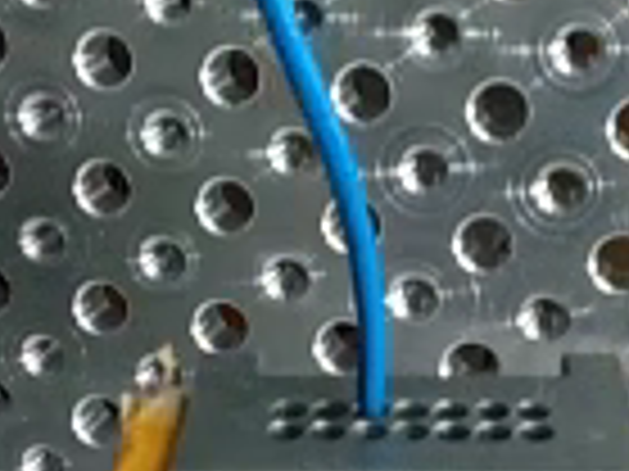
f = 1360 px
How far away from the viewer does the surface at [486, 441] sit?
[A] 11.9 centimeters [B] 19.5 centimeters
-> [A]
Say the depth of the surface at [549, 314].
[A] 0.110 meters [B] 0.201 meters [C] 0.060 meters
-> [B]
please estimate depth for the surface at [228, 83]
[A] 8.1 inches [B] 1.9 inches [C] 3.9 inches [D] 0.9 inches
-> [A]
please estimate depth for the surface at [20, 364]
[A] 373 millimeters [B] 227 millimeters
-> [B]
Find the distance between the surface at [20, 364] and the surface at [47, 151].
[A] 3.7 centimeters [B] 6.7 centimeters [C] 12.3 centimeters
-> [A]
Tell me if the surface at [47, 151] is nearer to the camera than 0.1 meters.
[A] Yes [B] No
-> [B]
